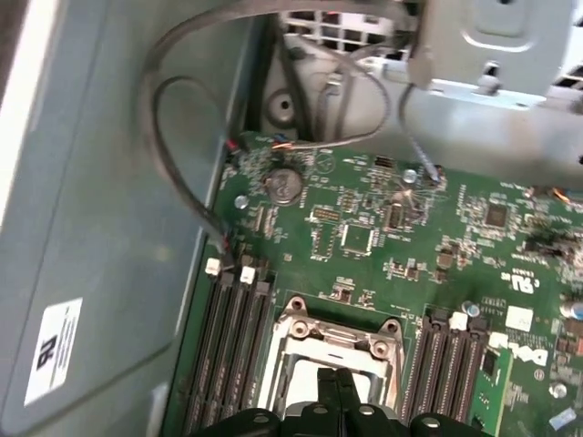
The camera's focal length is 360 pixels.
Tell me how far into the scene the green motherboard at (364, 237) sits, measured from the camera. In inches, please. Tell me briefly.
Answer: The depth is 8.3 inches.
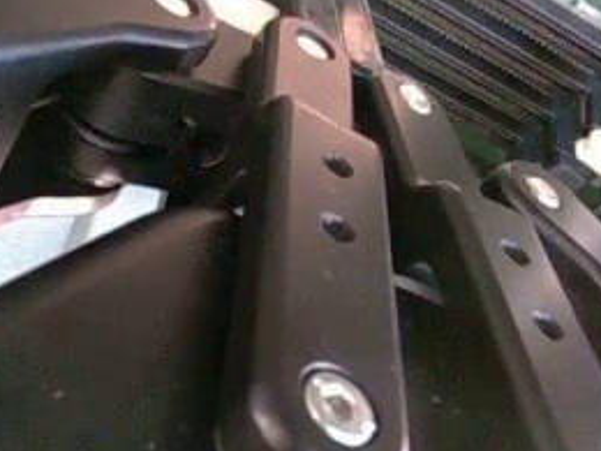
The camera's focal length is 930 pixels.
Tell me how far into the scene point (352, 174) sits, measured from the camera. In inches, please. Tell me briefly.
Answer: The depth is 3.6 inches.
